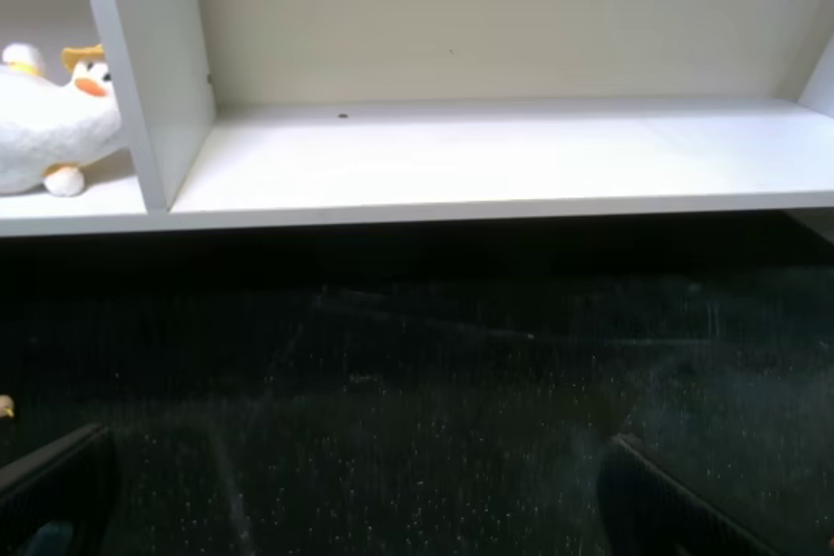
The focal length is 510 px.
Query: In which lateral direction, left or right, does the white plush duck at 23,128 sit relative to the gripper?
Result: left
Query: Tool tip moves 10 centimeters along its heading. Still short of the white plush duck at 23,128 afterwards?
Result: Yes.
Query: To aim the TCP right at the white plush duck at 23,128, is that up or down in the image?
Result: up
